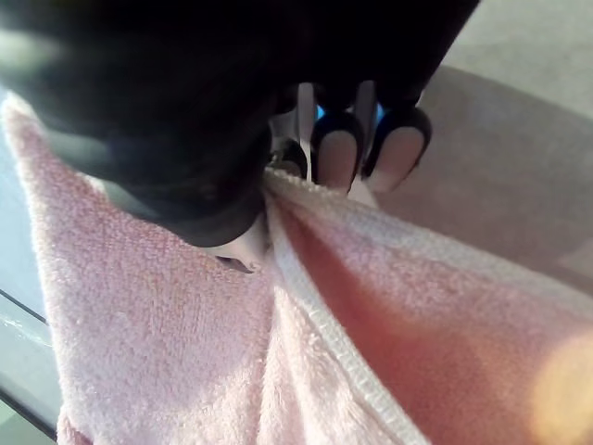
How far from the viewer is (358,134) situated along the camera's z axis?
94 millimetres

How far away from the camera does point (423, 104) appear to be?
109mm

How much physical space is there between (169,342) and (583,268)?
0.17 m

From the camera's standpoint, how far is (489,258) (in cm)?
11.3

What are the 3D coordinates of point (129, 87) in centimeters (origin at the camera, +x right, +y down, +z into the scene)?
(-2.1, -1.9, 3.7)

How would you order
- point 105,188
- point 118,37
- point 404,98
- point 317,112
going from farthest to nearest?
1. point 317,112
2. point 404,98
3. point 105,188
4. point 118,37

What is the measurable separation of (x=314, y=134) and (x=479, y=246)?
84 millimetres

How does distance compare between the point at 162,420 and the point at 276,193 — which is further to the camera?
the point at 162,420

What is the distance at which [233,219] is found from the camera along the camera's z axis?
0.251 feet

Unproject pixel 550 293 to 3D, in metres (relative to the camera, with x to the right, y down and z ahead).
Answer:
(0.111, 0.026, 0.116)

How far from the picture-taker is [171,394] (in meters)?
0.12

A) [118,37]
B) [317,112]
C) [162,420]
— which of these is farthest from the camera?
[162,420]

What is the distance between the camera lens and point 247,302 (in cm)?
11.4

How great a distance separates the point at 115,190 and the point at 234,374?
9.3cm

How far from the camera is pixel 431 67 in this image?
67mm

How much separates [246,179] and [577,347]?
156 millimetres

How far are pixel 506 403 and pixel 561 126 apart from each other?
11.8 cm

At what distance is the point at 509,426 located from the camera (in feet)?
0.41

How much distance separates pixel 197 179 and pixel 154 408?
0.404 feet

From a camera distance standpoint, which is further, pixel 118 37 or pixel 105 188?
pixel 105 188

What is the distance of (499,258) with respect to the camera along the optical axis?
115 millimetres

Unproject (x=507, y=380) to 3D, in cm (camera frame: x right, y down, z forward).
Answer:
(9.8, 6.6, 12.3)
